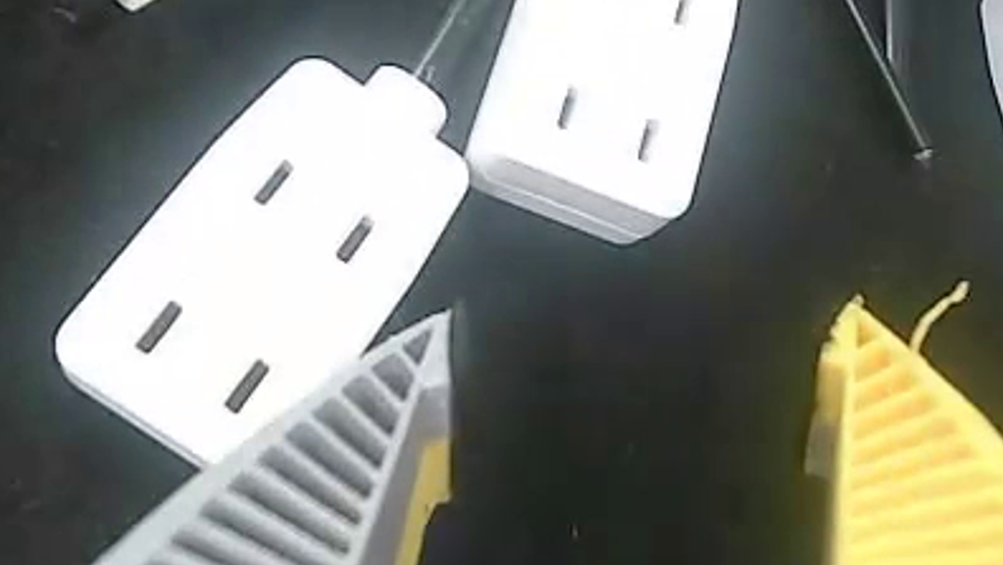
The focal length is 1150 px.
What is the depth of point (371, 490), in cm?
10.2
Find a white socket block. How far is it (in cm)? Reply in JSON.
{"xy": [588, 138], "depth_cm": 15.2}
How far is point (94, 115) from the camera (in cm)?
15.4
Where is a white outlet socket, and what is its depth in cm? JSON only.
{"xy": [300, 226], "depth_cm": 14.0}
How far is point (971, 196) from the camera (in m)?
0.19
